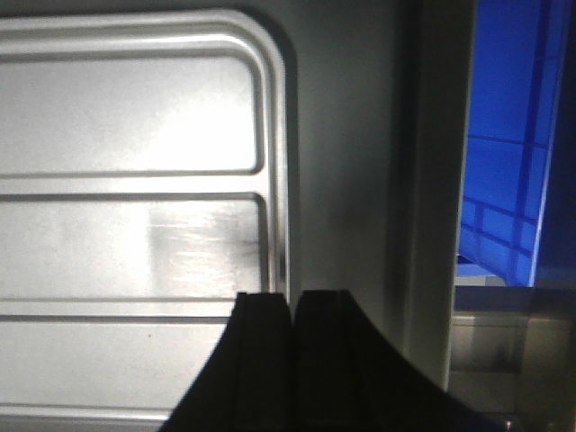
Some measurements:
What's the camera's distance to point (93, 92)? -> I'd estimate 5.7 in.
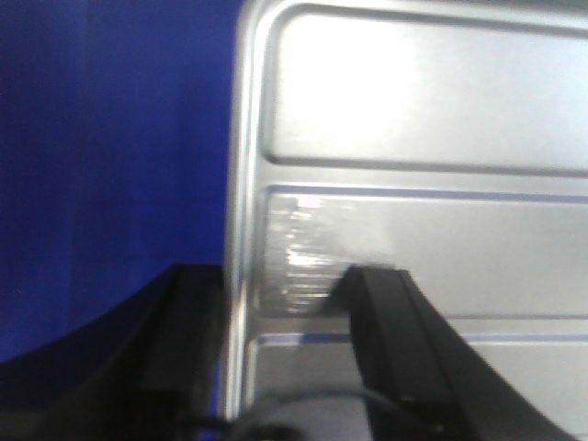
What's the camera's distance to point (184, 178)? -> I'd estimate 10.1 in.
